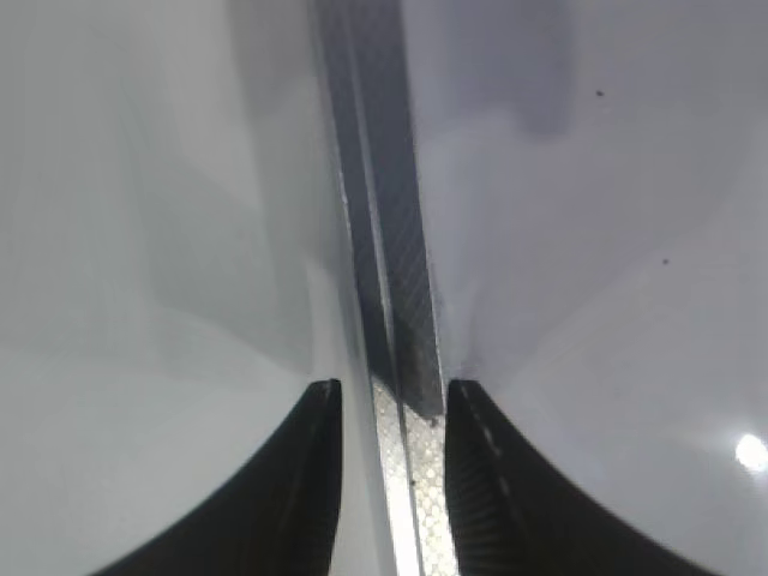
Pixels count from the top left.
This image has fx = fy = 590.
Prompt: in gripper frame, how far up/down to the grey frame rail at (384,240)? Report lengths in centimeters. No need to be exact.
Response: 3 centimeters up

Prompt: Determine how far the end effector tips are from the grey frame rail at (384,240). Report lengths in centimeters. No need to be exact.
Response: 4 centimeters

